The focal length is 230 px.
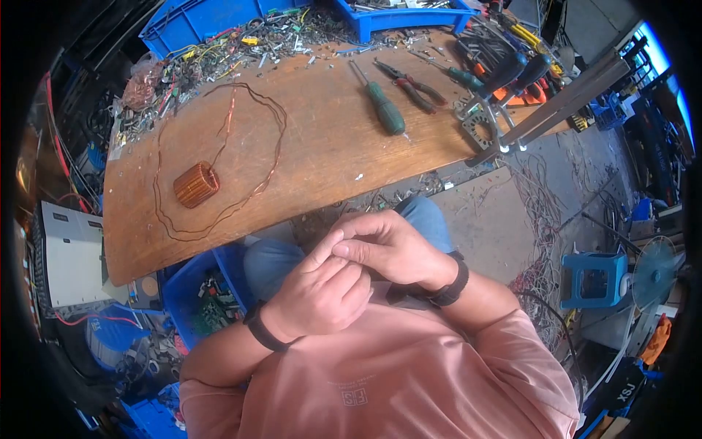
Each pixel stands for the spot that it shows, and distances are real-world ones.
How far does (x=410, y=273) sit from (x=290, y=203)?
0.696 ft

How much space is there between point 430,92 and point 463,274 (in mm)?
324

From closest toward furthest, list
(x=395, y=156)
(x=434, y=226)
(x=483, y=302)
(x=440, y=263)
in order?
(x=440, y=263) → (x=483, y=302) → (x=395, y=156) → (x=434, y=226)

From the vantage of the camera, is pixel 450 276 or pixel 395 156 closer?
pixel 450 276

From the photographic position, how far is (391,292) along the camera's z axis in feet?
0.897

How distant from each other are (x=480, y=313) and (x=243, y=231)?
38.0 centimetres

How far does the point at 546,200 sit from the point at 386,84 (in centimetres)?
137.8

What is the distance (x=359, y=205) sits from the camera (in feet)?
3.559

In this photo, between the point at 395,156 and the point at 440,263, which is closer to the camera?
the point at 440,263

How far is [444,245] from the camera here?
20.37 inches

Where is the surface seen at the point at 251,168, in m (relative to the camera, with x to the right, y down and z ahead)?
(-0.175, -0.075, 0.337)

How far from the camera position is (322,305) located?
19.7 centimetres

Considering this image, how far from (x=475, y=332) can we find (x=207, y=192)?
46.3 centimetres

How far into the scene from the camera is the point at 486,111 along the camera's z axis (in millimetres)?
294

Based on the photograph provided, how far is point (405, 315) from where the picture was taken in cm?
28.0

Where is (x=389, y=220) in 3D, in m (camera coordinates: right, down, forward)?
(0.031, 0.006, 0.219)

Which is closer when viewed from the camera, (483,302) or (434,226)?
(483,302)

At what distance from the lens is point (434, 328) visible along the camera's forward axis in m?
0.261

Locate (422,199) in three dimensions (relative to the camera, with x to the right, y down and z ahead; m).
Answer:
(0.175, -0.039, 0.596)

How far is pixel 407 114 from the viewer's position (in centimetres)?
36.5

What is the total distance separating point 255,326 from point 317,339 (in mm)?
81

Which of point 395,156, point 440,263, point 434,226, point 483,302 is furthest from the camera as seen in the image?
point 434,226

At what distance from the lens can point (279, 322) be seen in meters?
0.218
